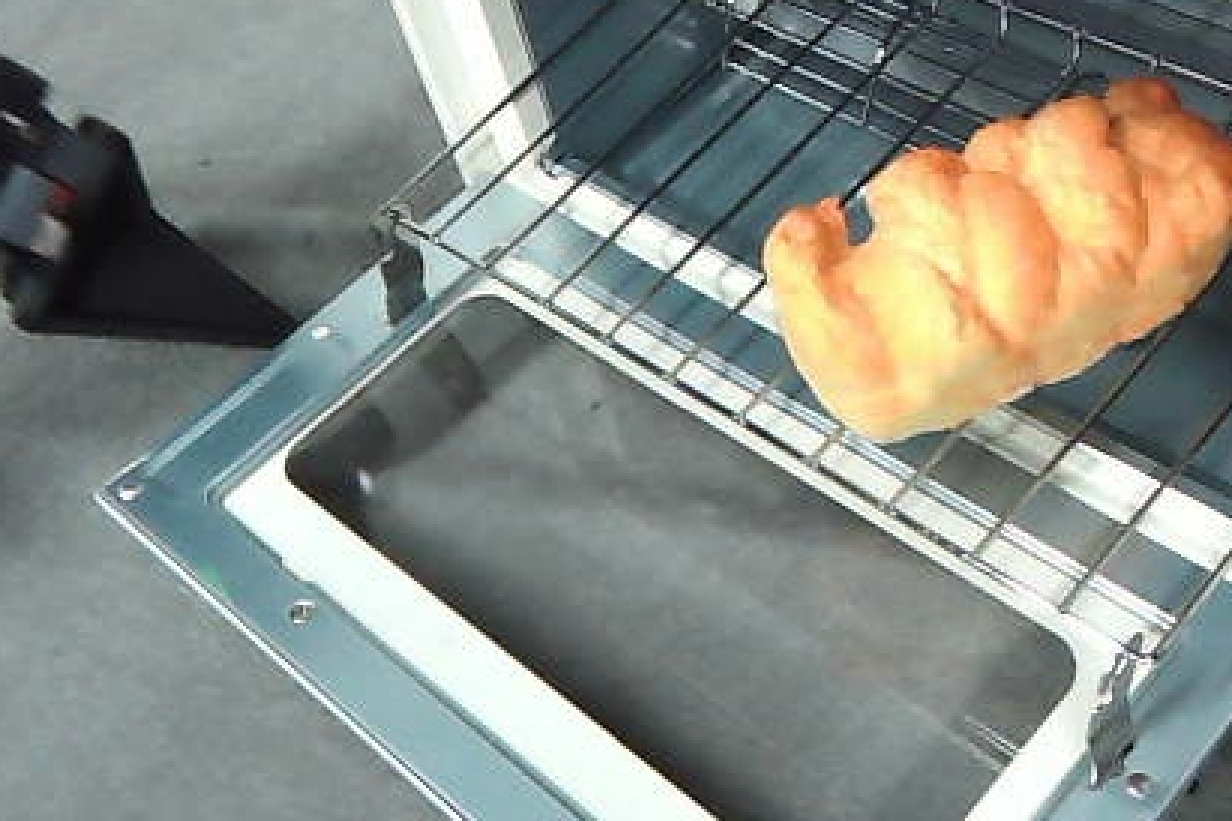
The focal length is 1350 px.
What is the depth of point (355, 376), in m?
0.438
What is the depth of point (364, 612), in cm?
38.3
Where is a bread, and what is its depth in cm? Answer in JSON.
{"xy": [1035, 250], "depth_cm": 28.2}
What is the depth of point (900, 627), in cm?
38.7
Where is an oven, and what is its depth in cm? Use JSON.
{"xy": [783, 687], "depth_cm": 38.4}
